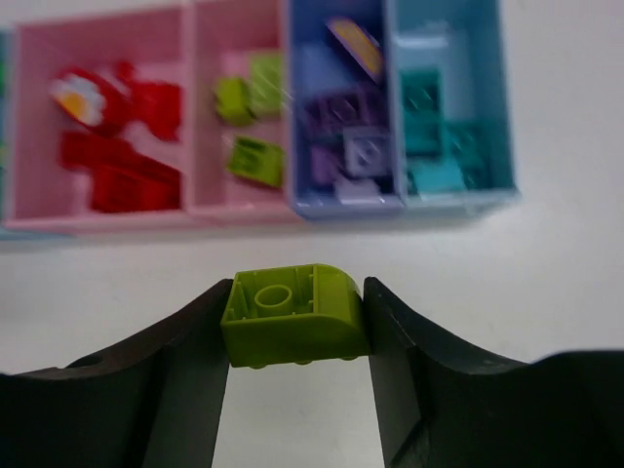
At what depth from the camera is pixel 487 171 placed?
0.28m

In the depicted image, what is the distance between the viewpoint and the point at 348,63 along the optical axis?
0.32m

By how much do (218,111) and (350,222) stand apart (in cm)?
14.4

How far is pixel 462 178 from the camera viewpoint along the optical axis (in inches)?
10.18

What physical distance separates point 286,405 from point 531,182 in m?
0.27

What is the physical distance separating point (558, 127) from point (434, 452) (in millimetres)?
325

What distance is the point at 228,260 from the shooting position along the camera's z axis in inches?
13.29

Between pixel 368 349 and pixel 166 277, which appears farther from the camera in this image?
pixel 166 277

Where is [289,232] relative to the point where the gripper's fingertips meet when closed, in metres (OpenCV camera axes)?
(-0.016, -0.023, 0.184)

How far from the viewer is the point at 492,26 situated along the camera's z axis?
26.5 cm

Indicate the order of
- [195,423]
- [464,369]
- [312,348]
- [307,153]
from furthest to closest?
[307,153] → [312,348] → [195,423] → [464,369]

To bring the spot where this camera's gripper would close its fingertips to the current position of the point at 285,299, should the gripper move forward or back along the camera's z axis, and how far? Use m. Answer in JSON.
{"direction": "back", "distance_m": 0.019}

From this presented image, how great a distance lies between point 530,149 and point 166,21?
0.31 metres

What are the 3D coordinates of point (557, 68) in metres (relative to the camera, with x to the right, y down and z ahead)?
(0.201, -0.139, 0.315)

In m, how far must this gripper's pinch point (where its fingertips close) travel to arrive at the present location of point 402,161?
0.14

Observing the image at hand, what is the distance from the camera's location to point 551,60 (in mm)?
316

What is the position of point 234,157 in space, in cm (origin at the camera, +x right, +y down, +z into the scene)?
(-6.6, -6.6, 32.1)

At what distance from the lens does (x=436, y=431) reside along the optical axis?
0.06 m

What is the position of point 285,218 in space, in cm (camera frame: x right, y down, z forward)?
(-2.2, -1.4, 30.1)

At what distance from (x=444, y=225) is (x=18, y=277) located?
39.6cm

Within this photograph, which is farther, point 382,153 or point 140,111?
point 140,111

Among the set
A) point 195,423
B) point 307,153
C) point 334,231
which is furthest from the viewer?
point 334,231

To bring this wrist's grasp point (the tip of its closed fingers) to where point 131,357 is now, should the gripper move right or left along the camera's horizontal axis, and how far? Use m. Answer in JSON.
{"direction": "left", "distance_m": 0.031}

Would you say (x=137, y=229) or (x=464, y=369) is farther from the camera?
(x=137, y=229)

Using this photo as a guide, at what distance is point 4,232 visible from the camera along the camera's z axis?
0.31 m

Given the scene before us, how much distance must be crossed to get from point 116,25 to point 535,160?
1.165ft

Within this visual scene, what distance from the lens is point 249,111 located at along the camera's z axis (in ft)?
1.04
